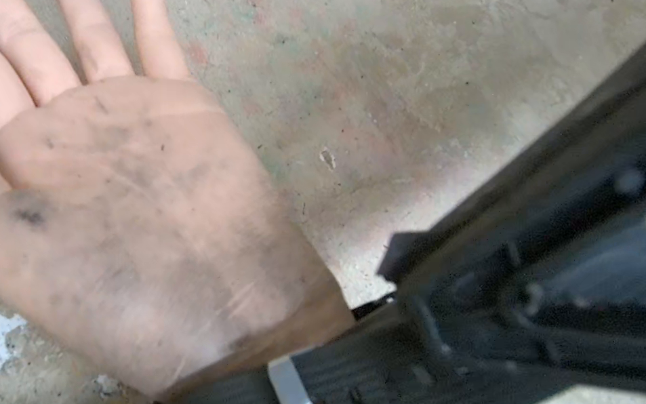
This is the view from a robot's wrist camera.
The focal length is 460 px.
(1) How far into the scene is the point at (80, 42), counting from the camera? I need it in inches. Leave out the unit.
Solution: 5.6
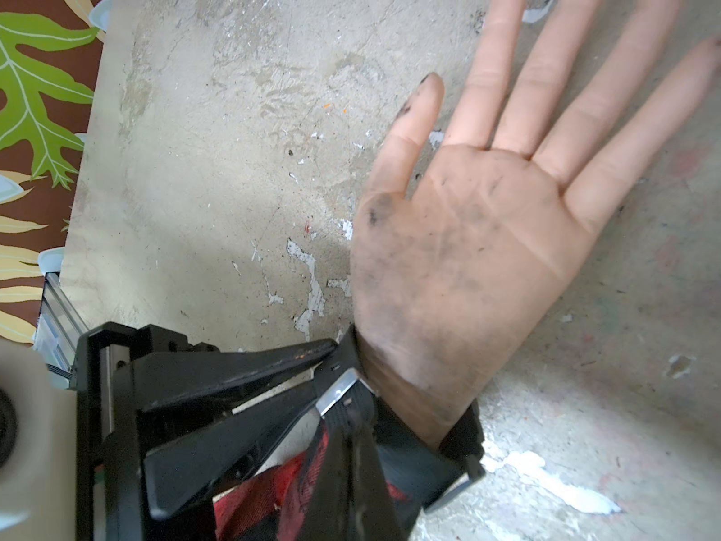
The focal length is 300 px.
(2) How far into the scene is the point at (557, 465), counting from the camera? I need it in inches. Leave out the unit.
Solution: 5.6
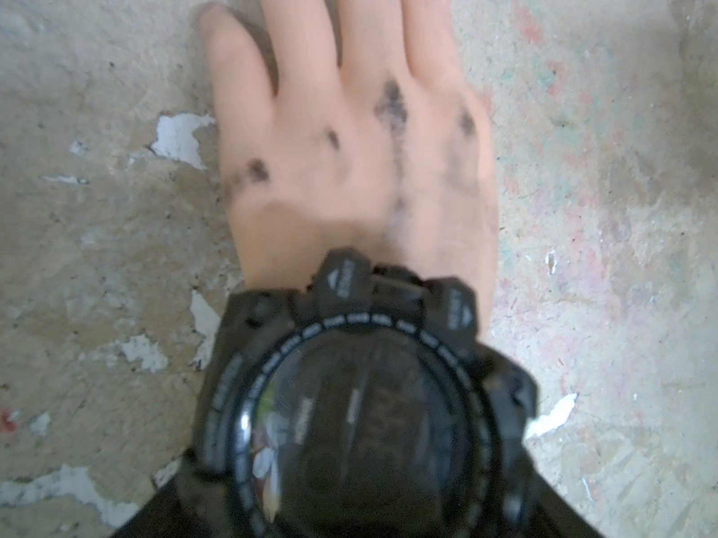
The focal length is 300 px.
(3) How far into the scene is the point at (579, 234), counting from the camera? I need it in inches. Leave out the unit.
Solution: 5.8
